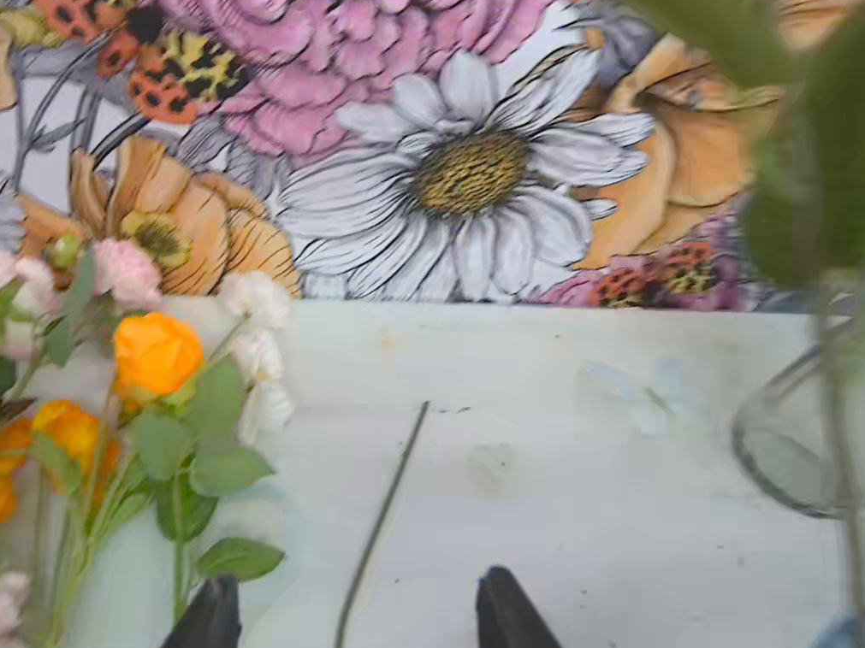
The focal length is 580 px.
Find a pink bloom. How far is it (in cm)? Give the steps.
Position in the image: (127, 273)
Opposite edges: (97, 273), (162, 273)
Span in the image = 162 - 97 = 65 px
Real span ≈ 4.8 cm
Depth = focal length · real span / span in the image = 580 · 4.8 / 65 = 42.8 cm
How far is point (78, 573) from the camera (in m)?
0.321
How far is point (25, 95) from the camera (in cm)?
43.2
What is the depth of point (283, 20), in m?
0.426
